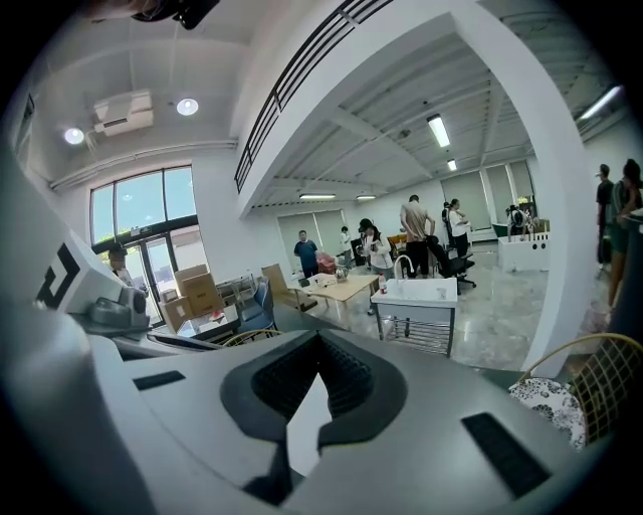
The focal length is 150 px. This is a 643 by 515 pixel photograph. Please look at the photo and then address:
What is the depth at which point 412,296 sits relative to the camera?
111.2cm

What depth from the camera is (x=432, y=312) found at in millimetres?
986

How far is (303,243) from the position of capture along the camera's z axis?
11.604ft

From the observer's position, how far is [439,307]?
36.56 inches
